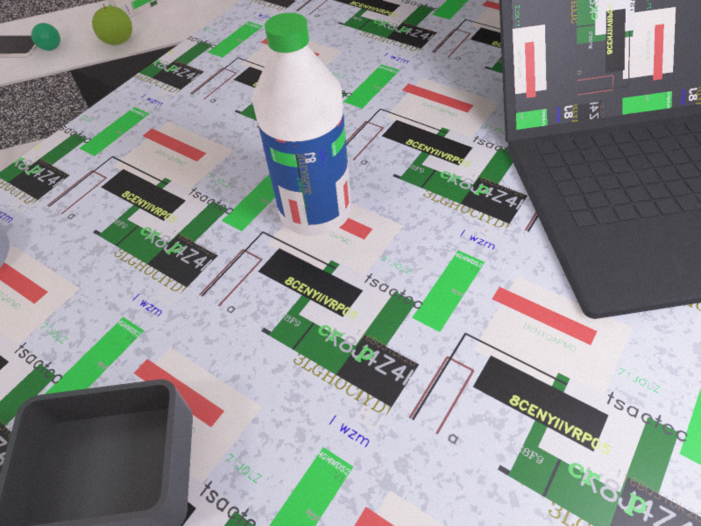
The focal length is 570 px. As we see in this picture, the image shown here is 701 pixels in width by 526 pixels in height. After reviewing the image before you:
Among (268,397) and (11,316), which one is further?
(11,316)

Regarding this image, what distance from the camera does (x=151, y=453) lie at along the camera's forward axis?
0.405 meters

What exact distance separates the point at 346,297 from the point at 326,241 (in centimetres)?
6.5

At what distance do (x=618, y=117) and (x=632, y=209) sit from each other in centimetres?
12.2

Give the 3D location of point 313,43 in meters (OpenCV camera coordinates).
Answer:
(-0.047, -0.277, 0.718)

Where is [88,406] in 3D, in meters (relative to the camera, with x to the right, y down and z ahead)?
(-0.188, 0.103, 0.409)

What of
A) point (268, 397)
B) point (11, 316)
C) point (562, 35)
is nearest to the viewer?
point (268, 397)

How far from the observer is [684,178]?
1.716 feet

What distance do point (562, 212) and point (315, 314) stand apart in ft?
0.780

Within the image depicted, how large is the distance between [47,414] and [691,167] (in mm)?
583

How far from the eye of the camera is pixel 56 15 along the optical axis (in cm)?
129.1

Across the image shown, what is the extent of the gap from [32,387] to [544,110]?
0.519 meters

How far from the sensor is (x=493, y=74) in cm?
65.6

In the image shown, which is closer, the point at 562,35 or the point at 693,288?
the point at 693,288

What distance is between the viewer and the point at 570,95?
56.0cm

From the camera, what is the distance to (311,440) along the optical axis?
407 mm

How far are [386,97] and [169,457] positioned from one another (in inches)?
17.54

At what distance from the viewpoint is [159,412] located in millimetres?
424

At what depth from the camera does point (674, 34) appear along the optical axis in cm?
55.0

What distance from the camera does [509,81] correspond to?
55.2 cm

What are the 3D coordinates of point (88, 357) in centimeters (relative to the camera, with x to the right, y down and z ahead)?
(-21.2, 7.6, 46.0)

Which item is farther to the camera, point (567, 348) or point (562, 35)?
point (562, 35)

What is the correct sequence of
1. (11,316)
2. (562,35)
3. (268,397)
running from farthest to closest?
(562,35) > (11,316) > (268,397)
